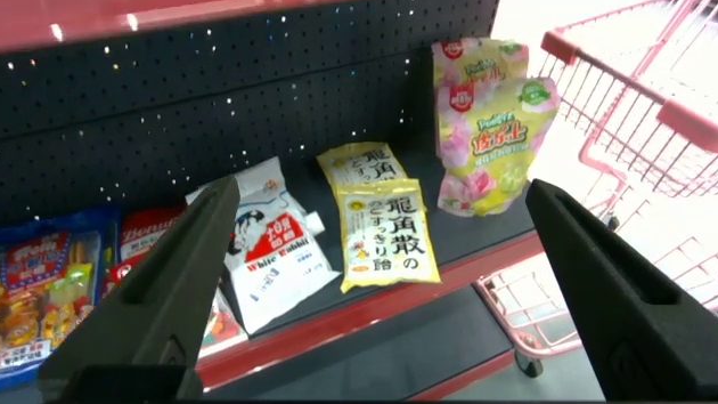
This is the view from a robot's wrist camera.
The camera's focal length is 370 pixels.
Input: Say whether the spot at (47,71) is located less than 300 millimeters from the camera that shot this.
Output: no
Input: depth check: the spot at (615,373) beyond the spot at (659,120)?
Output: no
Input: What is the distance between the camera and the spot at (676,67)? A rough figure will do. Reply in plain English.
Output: Estimated at 744 millimeters.
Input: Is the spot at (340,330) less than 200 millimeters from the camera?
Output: no
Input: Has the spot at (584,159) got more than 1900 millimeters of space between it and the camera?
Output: no
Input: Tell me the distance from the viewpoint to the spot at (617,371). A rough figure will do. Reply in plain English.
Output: Its depth is about 86 millimeters.
